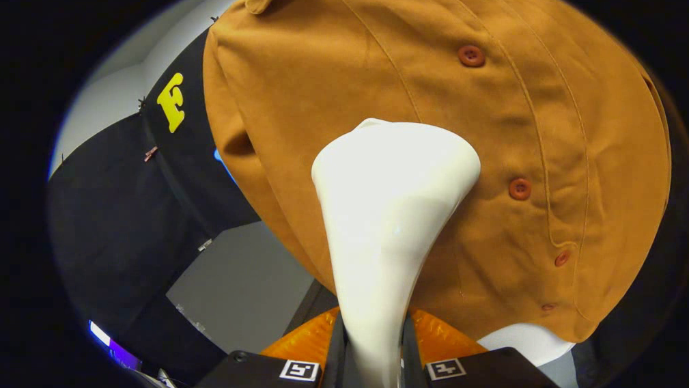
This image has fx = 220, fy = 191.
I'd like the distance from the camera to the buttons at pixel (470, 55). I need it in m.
Roughly 0.096 m from the viewpoint.

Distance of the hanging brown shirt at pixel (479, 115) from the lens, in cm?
That's 11.2 cm.

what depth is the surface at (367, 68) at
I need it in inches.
Around 5.1 in.

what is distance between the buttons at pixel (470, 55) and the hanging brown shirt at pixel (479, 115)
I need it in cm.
Best guess: 4.8 cm.

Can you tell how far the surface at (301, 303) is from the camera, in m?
It's 0.216 m away.

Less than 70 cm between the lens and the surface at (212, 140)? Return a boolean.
False

